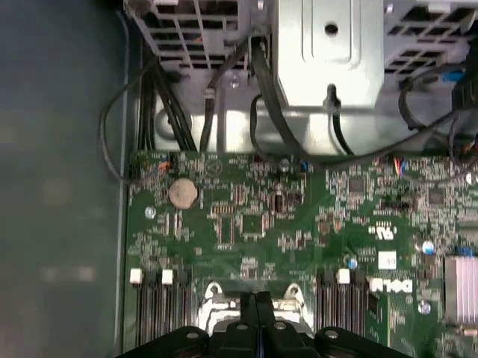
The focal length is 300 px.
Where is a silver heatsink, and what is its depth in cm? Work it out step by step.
Position in the image: (460, 268)
Edges: (461, 257), (461, 324)
Span in the image = 324 - 257 = 67 px
Real span ~ 4.8 cm
Depth = focal length * real span / span in the image = 300 * 4.8 / 67 = 21.5 cm
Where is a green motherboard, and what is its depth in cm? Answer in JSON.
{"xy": [359, 249], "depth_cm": 21.0}
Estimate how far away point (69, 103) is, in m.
0.141
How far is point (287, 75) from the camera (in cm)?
13.3
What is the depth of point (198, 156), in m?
0.212
